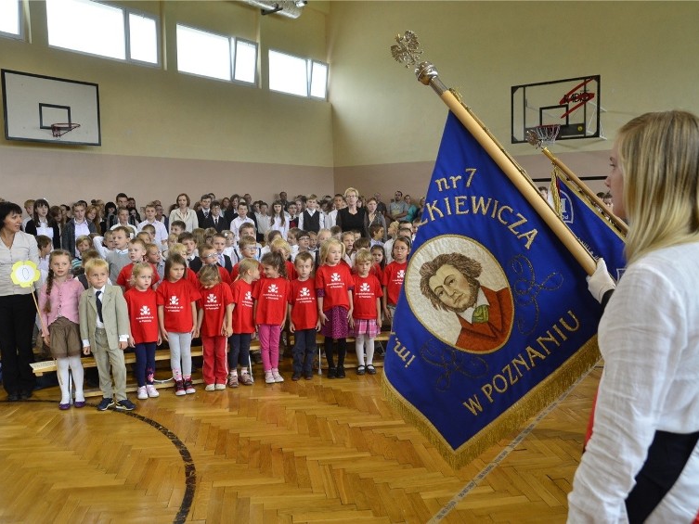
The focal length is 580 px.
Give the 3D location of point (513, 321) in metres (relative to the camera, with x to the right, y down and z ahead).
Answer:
(0.59, 0.21, 2.10)

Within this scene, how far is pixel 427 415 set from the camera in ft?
7.66

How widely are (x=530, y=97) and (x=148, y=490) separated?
12332 millimetres

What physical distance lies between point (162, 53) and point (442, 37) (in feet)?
22.7

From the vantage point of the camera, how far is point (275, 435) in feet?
14.1

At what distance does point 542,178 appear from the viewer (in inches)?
516

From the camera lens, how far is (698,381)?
1.12 m

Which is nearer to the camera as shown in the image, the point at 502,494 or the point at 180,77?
the point at 502,494

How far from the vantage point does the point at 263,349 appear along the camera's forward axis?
5834mm

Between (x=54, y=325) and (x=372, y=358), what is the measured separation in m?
3.29

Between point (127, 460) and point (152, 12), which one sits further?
point (152, 12)

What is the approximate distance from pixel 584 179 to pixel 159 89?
962 cm

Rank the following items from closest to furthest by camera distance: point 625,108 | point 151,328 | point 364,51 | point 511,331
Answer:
point 511,331 → point 151,328 → point 625,108 → point 364,51

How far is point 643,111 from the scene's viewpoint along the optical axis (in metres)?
11.8

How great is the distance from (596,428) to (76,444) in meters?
4.01

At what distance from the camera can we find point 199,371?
617 cm

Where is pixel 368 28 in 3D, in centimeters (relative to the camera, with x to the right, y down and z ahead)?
(54, -653, 1608)

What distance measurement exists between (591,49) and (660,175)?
13020 mm

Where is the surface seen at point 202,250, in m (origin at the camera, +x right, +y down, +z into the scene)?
(-1.54, -0.12, 6.01)

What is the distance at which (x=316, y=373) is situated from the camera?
20.2ft

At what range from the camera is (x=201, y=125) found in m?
13.9

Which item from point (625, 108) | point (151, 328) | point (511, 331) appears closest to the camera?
point (511, 331)

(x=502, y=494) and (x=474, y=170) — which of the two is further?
(x=502, y=494)
